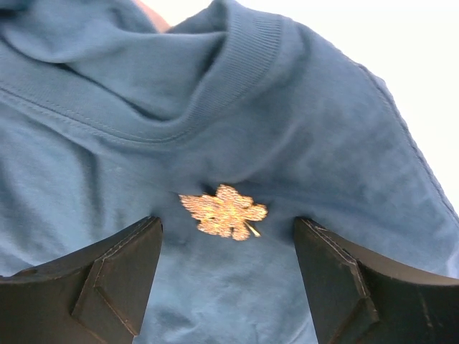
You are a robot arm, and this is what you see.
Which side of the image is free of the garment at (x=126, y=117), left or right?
right
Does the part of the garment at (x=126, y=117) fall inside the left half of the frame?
yes
